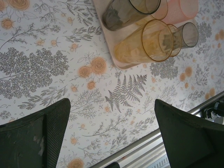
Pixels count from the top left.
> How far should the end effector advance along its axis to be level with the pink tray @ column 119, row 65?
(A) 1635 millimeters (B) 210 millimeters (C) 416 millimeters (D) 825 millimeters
(B)
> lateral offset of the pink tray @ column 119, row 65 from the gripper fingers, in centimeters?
2.0 centimeters right.
